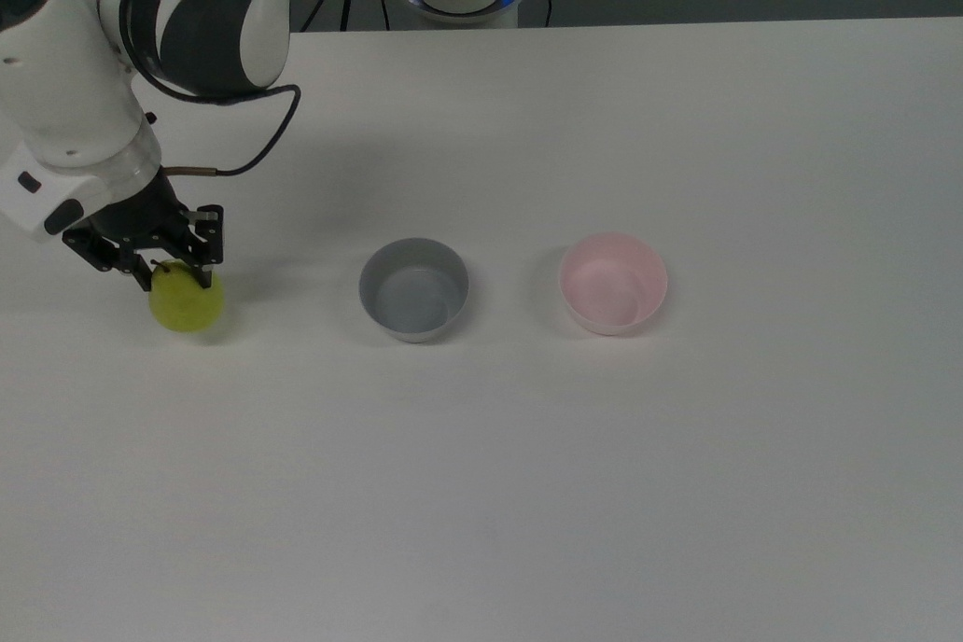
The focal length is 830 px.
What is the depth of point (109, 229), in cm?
69.7
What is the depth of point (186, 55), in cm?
58.2
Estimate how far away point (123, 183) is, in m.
0.649
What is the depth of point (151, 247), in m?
0.766
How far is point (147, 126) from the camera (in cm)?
65.4
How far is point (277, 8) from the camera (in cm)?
60.3
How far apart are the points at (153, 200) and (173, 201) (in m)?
0.031
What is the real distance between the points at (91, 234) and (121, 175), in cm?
14.0
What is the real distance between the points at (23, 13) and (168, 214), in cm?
22.5
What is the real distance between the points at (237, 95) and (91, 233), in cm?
23.9
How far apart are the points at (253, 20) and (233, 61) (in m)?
0.031
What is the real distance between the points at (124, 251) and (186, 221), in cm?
6.8
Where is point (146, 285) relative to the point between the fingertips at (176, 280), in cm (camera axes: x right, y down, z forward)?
-2.4, 0.6, -1.5
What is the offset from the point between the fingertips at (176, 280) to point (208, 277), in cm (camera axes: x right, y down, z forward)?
3.6, -0.2, -0.9
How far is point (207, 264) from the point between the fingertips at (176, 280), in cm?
4.5
